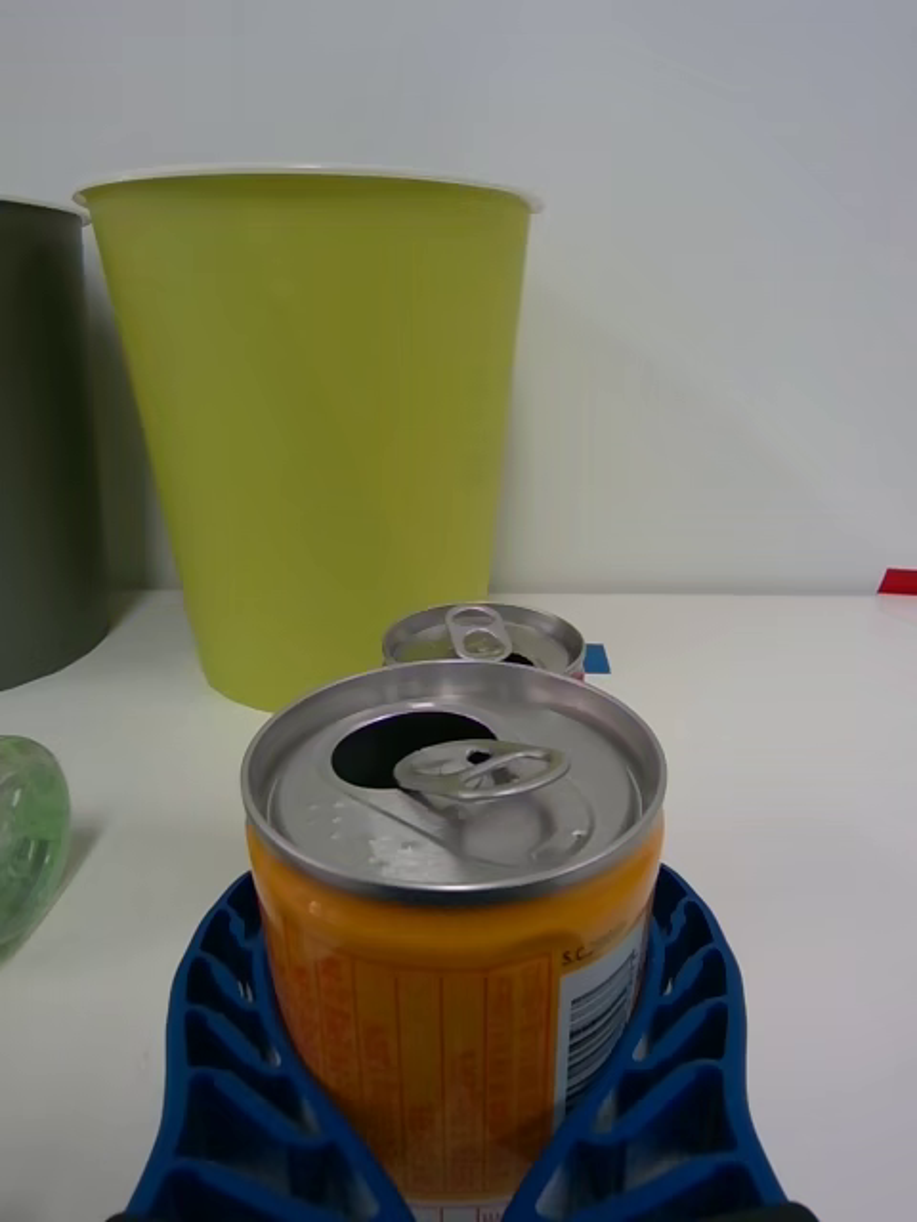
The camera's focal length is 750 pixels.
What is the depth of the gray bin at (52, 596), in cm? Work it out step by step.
True size ≈ 22.8 cm
Opposite edges: (54, 209), (54, 669)
Apparent size = 669 − 209 = 460 px
Depth = focal length × true size ÷ apparent size = 750 × 22.8 ÷ 460 = 37.2 cm
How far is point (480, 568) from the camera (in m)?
0.389
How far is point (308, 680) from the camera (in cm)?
35.5
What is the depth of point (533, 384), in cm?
46.9
